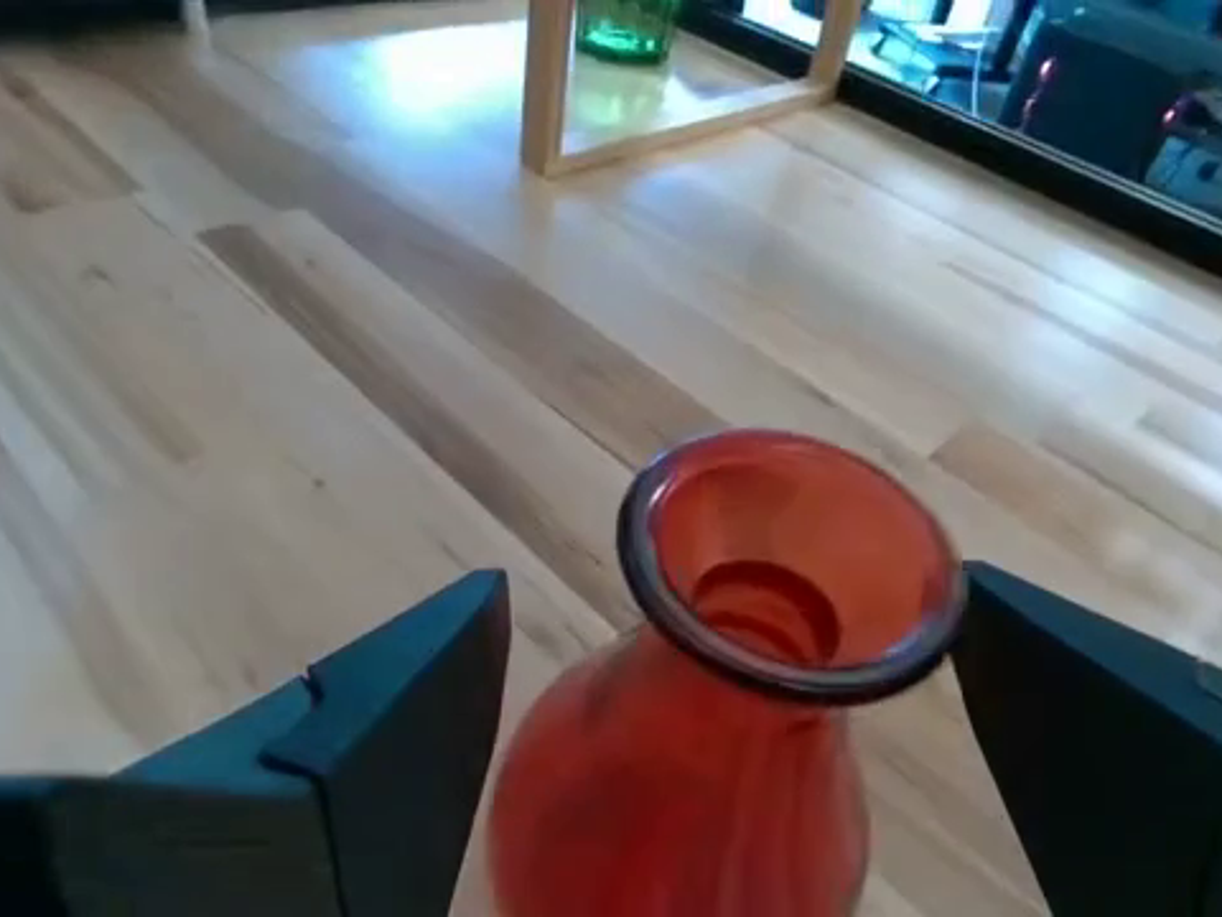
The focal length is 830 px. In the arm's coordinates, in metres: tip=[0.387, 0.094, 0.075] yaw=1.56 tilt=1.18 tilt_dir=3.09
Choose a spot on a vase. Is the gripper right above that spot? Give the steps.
Vase: at (678, 788)
Where the gripper would land: (732, 600)
Offset right in the picture ≈ -0.007 m
Offset up in the picture ≈ -0.026 m
Picture right, in the arm's axes = (cos(yaw), sin(yaw)) = (cos(1.56), sin(1.56)) = (0.011, 1.000)
Picture up, in the arm's axes = (-sin(yaw), cos(yaw)) = (-1.000, 0.011)
Move = offset right × picture right + offset up × picture up = -0.007 × (0.011, 1.000) + (-0.026) × (-1.000, 0.011) = (0.026, -0.007) m
Goal = tip + move = (0.387, 0.094) + (0.026, -0.007) = (0.413, 0.087) m
Length of the move = √(0.026² + (-0.007)²) = 0.027 m
Lined up (within 0.02 m)? 0.027 ≥ 0.02, so no
